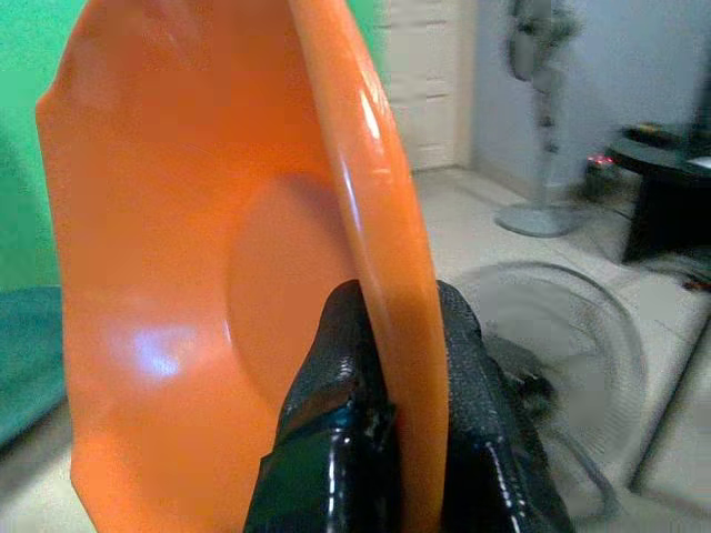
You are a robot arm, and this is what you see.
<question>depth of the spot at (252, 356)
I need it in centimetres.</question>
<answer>17.9</answer>
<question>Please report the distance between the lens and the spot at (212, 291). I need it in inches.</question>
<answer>7.2</answer>
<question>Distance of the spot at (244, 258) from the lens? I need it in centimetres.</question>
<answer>17.3</answer>
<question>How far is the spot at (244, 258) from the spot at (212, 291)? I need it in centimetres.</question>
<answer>2.3</answer>
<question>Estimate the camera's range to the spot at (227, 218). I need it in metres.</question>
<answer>0.173</answer>
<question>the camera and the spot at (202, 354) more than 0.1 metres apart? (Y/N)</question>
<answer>Y</answer>
